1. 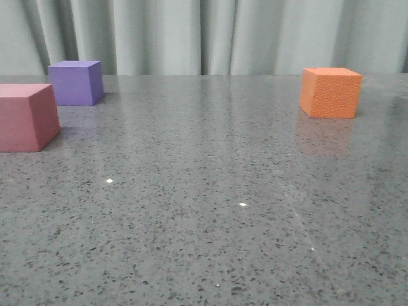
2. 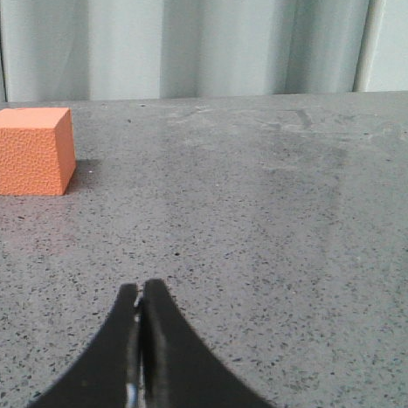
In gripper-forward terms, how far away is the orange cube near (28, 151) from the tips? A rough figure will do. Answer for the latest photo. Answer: Approx. 9 inches
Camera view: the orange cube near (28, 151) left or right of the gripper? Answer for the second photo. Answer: Left
